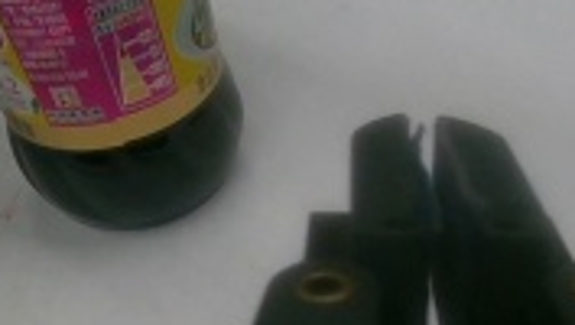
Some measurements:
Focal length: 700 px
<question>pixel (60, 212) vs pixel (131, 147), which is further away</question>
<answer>Pixel (60, 212).</answer>
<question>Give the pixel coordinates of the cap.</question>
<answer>I can't find the cap in this picture.</answer>
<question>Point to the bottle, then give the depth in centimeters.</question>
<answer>(92, 11), 15.7 cm</answer>
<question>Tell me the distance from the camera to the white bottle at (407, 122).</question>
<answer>I don't see a white bottle.</answer>
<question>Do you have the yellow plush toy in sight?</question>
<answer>No.</answer>
